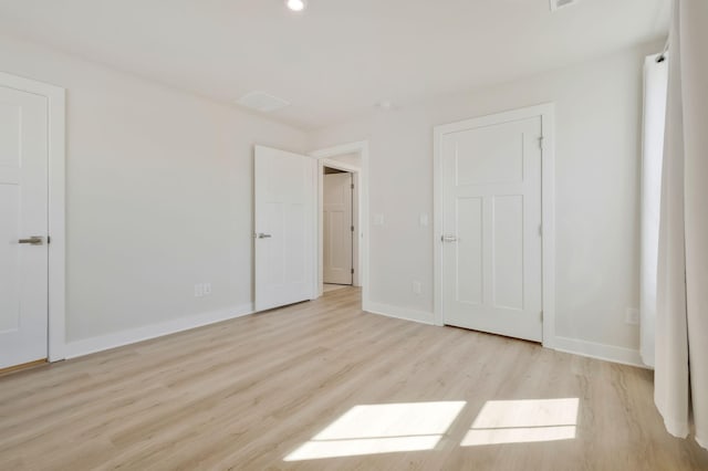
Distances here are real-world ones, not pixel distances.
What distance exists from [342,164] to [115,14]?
11.6ft

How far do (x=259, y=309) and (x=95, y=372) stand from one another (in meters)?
1.70

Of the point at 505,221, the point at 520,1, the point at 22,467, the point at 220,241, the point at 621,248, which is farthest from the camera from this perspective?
the point at 220,241

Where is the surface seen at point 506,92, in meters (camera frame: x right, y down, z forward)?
(1.41, -1.33, 3.00)

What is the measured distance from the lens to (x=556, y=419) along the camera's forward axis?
1717mm

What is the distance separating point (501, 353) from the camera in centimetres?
263

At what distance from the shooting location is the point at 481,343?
2.86m

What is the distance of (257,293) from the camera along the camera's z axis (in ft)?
12.5

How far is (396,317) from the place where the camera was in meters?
3.68

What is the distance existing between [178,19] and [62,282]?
213 cm

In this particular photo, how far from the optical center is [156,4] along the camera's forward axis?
199cm

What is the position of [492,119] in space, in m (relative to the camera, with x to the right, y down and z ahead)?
(1.30, -1.08, 3.03)

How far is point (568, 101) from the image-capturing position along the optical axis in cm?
268

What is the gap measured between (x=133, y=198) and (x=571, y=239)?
3783 mm

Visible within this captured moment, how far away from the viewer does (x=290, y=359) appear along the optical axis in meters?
2.50

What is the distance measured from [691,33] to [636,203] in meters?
1.68

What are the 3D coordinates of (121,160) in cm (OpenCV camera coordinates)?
(-203, -65, 283)

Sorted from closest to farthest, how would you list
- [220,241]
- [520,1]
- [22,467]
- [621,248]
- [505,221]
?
[22,467] → [520,1] → [621,248] → [505,221] → [220,241]

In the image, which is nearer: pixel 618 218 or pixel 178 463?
pixel 178 463

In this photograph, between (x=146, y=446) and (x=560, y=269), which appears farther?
(x=560, y=269)

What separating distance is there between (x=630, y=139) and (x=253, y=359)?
3298 mm

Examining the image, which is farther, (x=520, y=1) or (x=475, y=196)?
(x=475, y=196)

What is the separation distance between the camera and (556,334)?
8.96ft
